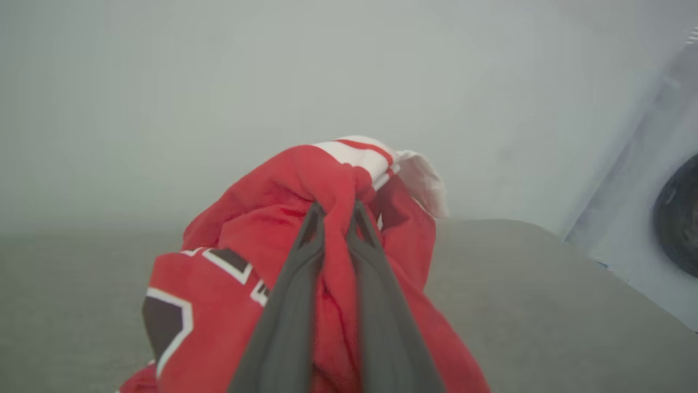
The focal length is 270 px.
- Is it the spot at 138,257 or the spot at 227,153 that's closer to the camera?
- the spot at 138,257
- Camera distance of the spot at 122,184?
- 48.0 centimetres
- Tell me: the spot at 437,117 or the spot at 193,156, which is nearer the camera?
- the spot at 193,156
- What depth does the camera see the spot at 571,310 at?
- 36.7 centimetres
- Tell me the distance between the camera and the spot at 78,127.
- 42.4 centimetres
